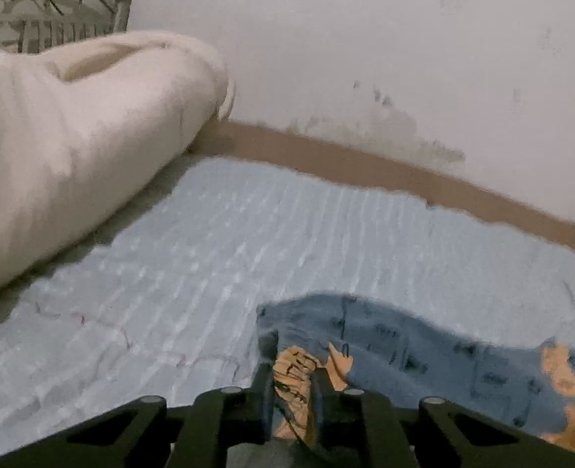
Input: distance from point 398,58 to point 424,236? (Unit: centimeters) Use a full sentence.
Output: The distance from point 398,58 to point 424,236 is 105.1 cm.
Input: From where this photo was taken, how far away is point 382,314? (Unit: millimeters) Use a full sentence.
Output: In this image, the depth of point 382,314 is roughly 213 mm.
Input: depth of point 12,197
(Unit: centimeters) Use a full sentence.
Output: Point 12,197 is at a depth of 20.7 cm.
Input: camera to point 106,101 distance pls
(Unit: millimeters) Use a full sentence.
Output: From where the picture was taken, point 106,101 is about 328 mm away.
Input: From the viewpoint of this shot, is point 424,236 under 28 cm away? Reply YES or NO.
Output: NO
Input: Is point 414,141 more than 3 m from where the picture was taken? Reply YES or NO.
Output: NO
